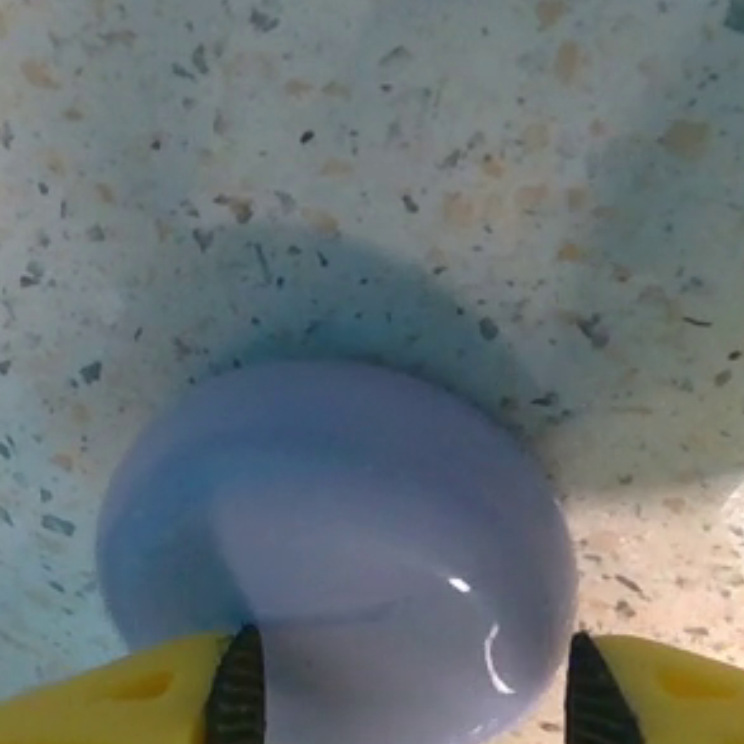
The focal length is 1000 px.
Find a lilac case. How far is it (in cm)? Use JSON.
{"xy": [338, 554], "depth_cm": 8.7}
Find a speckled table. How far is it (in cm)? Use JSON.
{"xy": [425, 1], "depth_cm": 8.0}
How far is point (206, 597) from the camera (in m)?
0.093
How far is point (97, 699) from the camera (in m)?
0.075
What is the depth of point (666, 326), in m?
0.091
